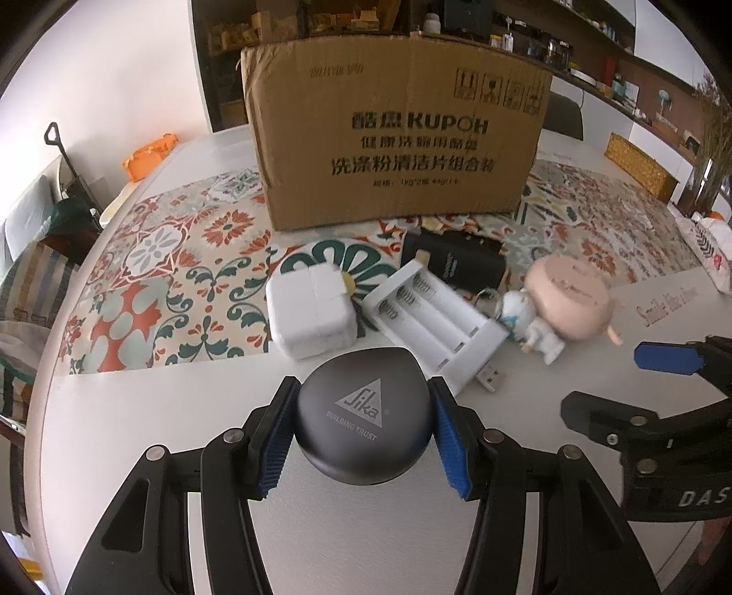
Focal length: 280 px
Would a right-to-left scan of this photo reach the white power adapter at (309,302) before the pink round toy?
[A] no
[B] yes
A
If I poke the pink round toy on its right side, will it slide toward the centre of the photo?
[A] yes
[B] no
A
